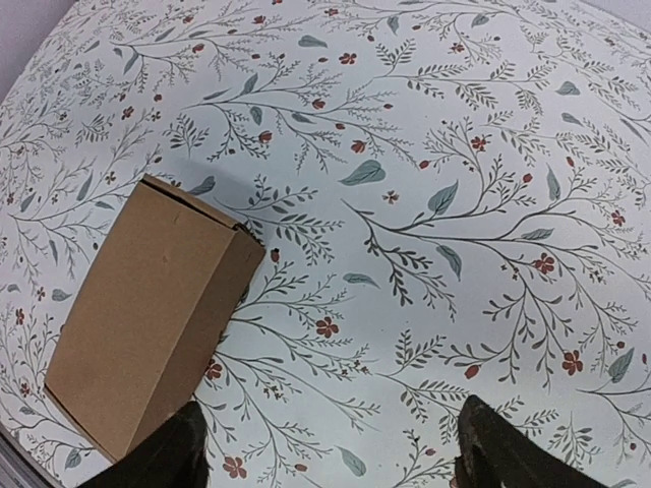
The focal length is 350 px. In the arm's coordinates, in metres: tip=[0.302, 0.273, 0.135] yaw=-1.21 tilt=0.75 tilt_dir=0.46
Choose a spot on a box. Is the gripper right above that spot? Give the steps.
Box: pixel (175, 264)
Going straight down, the gripper lands at: (348, 382)
Error right in the image ≈ -0.100 m
Error up in the image ≈ 0.070 m
Image right, in the arm's axes = (cos(yaw), sin(yaw)) = (cos(-1.21), sin(-1.21)) = (0.353, -0.936)
Image up, in the arm's axes = (-sin(yaw), cos(yaw)) = (0.936, 0.353)
Move = error right * image right + error up * image up = -0.100 * (0.353, -0.936) + 0.070 * (0.936, 0.353) = (0.030, 0.118) m
Target = tip + move = (0.302, 0.273) + (0.030, 0.118) = (0.332, 0.391) m
Distance to move = sqrt(0.030^2 + 0.118^2) = 0.122 m
Lined up (within 0.02 m)? 0.122 >= 0.02, so no
